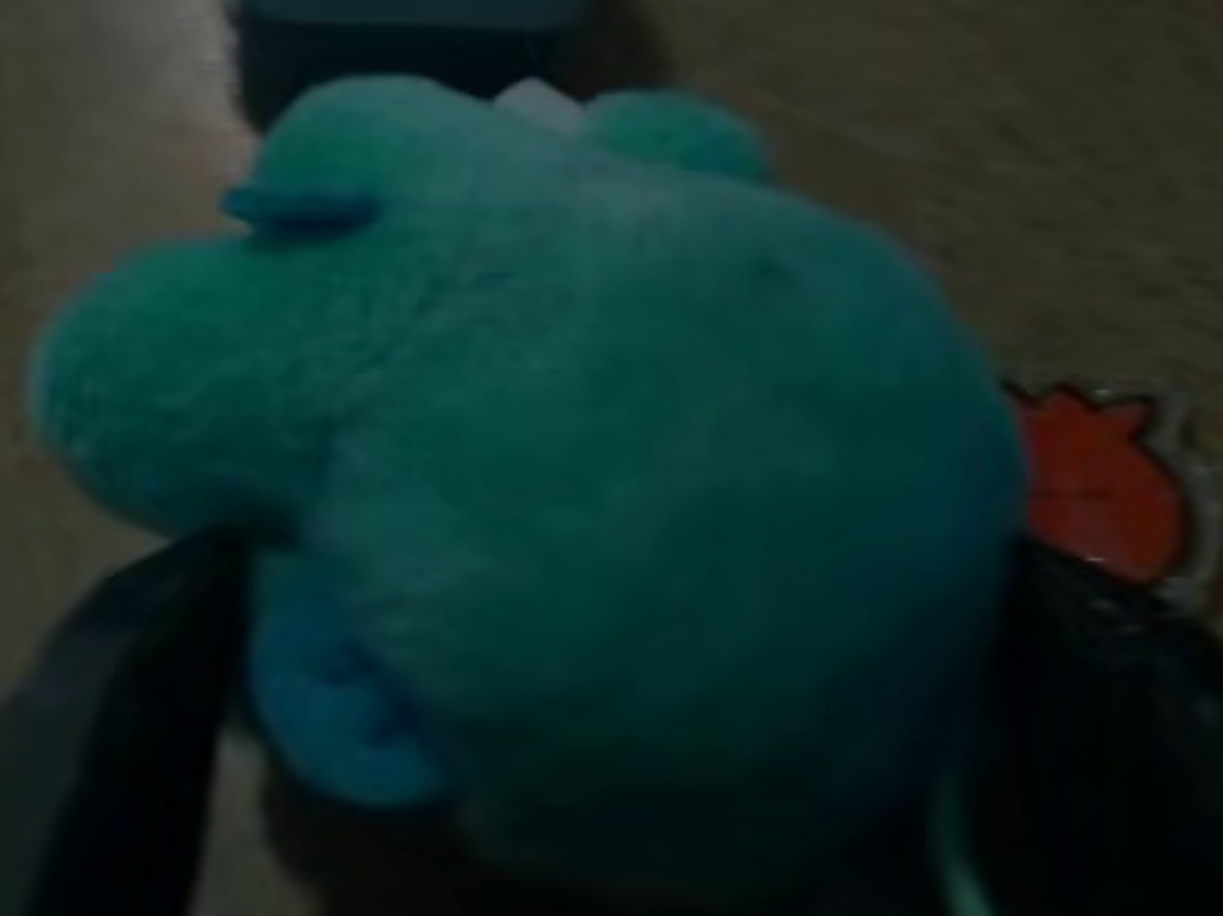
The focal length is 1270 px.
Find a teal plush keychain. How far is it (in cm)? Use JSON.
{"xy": [584, 458], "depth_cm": 9.0}
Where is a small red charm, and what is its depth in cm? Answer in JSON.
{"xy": [1107, 480], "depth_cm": 13.7}
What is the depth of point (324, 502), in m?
0.100
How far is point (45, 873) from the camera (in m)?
0.068
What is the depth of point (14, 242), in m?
0.179
